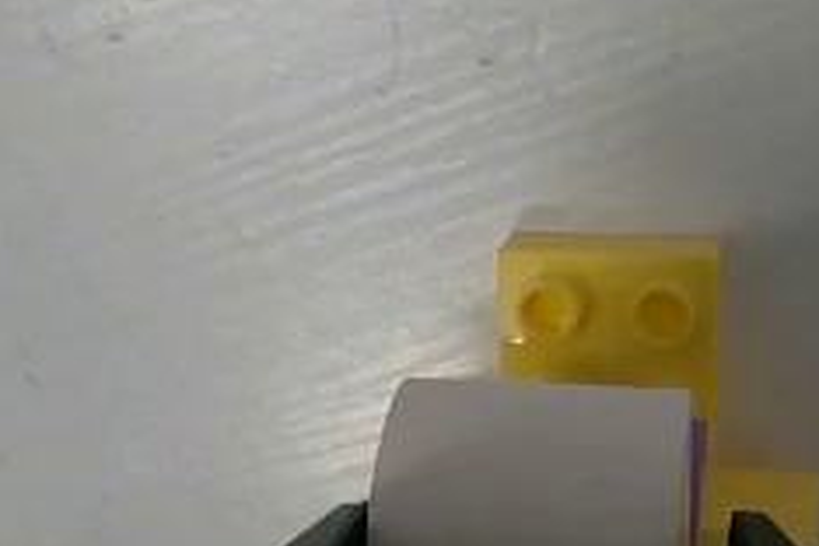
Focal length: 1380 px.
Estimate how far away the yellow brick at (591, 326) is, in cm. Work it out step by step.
True size ≈ 2.9 cm
Edge pixels: (502, 323), (716, 332)
Size in pixels = sqrt((716 - 502)^2 + (332 - 323)^2) = 214 px
Depth = focal length * true size / size in pixels = 1380 * 2.9 / 214 = 18.7 cm
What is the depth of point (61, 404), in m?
0.22
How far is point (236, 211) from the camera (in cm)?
20.6
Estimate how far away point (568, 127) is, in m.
0.19
